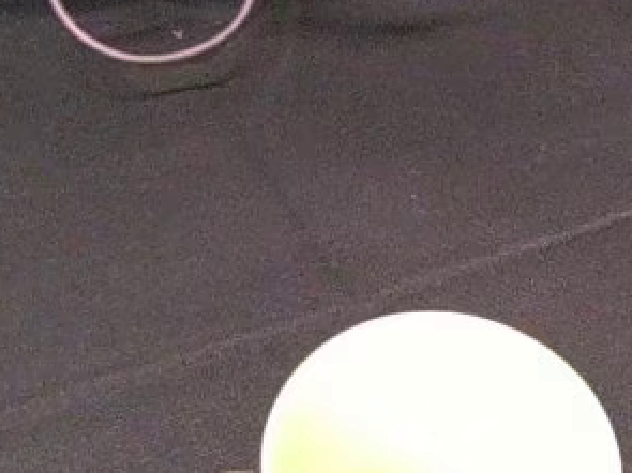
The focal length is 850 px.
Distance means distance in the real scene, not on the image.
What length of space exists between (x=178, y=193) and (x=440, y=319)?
17.0 cm

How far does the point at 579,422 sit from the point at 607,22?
0.297 metres

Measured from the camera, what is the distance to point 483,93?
364 mm

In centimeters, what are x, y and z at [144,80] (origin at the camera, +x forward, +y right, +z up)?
(37.4, -7.4, 6.8)

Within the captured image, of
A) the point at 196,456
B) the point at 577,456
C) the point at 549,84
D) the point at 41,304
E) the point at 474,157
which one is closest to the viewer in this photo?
the point at 577,456

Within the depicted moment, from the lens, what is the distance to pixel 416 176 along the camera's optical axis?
1.068 feet

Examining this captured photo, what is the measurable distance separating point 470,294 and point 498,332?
0.116 m

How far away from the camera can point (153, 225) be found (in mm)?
309

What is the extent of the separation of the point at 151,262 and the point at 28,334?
47 millimetres

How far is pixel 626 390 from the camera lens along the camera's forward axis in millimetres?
253

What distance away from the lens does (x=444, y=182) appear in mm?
322

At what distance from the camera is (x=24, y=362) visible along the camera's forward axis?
0.876 feet

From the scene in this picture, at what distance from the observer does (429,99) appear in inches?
14.20

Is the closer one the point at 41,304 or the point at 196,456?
the point at 196,456

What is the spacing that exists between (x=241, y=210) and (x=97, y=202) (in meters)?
0.054

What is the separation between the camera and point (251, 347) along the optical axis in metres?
0.269

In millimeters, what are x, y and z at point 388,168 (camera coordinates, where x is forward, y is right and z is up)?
(329, 29, 27)

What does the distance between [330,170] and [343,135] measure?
0.070 feet

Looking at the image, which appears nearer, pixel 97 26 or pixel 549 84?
pixel 549 84

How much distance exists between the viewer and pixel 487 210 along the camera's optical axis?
0.311 m

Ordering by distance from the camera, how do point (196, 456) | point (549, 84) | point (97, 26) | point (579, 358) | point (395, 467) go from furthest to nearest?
point (97, 26) > point (549, 84) > point (579, 358) > point (196, 456) > point (395, 467)

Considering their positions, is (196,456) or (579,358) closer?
(196,456)

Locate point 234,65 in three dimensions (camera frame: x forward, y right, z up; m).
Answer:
(0.381, -0.036, 0.077)
